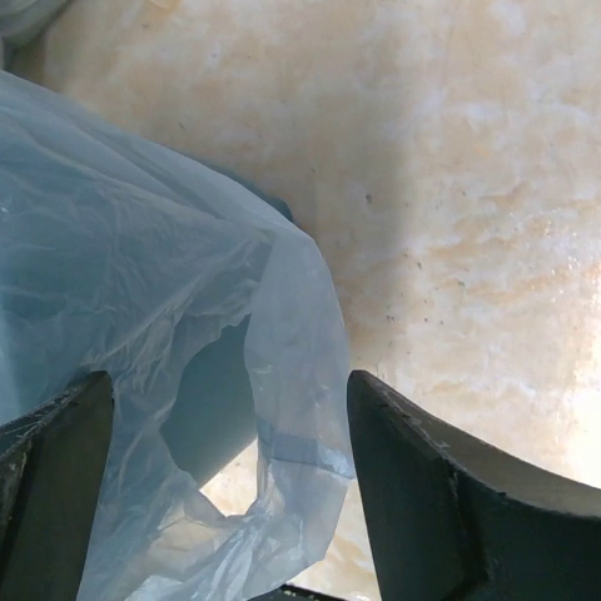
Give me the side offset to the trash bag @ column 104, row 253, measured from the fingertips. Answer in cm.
Left: 3.6 cm

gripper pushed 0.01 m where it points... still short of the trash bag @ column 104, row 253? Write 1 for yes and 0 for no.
1

